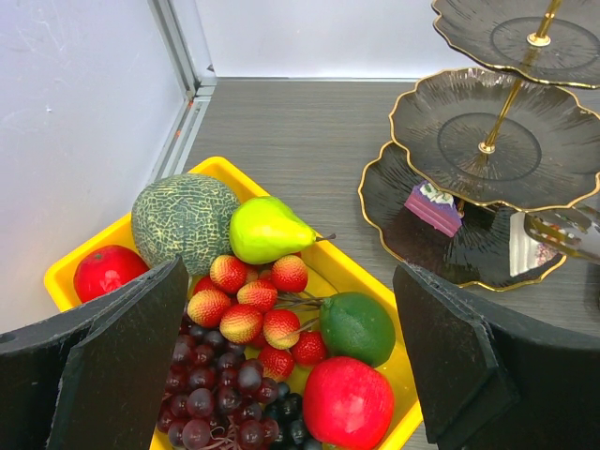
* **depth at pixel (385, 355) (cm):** 33.6
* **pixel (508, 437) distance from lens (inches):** 3.0
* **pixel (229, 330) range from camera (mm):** 330
